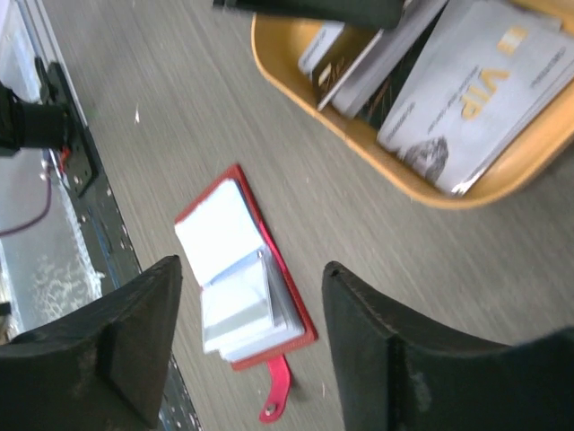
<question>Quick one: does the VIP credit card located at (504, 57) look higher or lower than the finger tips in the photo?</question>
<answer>The VIP credit card located at (504, 57) is higher in the photo.</answer>
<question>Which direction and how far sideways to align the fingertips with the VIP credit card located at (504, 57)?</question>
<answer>Around 124 mm to the right.</answer>
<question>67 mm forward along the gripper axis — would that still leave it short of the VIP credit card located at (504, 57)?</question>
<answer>yes</answer>
